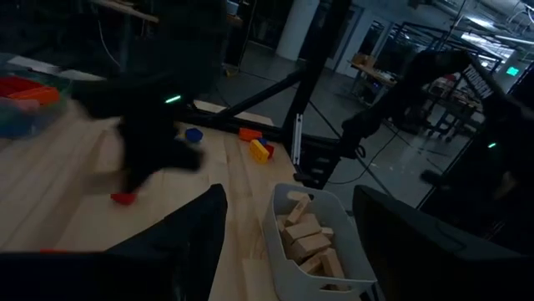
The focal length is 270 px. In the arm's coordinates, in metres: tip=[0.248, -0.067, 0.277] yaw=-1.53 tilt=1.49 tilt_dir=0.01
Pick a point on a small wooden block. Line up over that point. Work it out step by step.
Small wooden block: pixel (297, 212)
Where the gripper would land: below the picture
Error right in the picture ≈ 0.118 m
Error up in the picture ≈ 0.300 m
Picture right, in the arm's axes = (cos(yaw), sin(yaw)) = (cos(-1.53), sin(-1.53)) = (0.041, -0.999)
Picture up, in the arm's axes = (-sin(yaw), cos(yaw)) = (0.999, 0.041)
Move = error right × picture right + error up × picture up = 0.118 × (0.041, -0.999) + 0.300 × (0.999, 0.041) = (0.305, -0.106) m
Target = tip + move = (0.248, -0.067) + (0.305, -0.106) = (0.553, -0.173) m
Length of the move = √(0.305² + (-0.106)²) = 0.323 m
Lined up already (within 0.02 m)? 0.323 ≥ 0.02, so no
